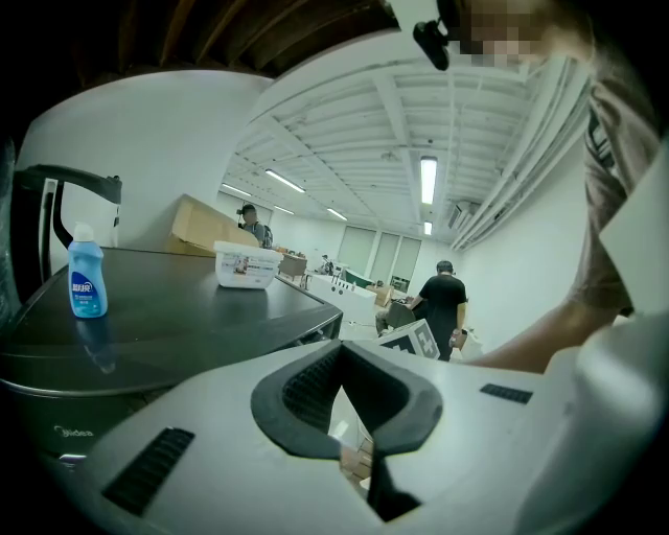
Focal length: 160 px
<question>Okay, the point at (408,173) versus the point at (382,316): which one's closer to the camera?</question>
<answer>the point at (408,173)</answer>
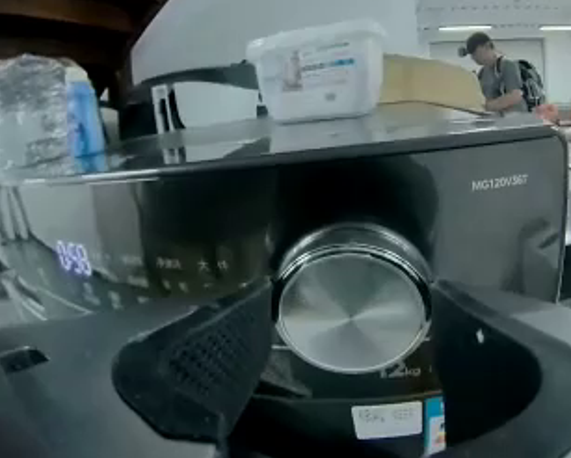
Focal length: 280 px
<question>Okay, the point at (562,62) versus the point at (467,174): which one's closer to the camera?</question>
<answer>the point at (467,174)</answer>
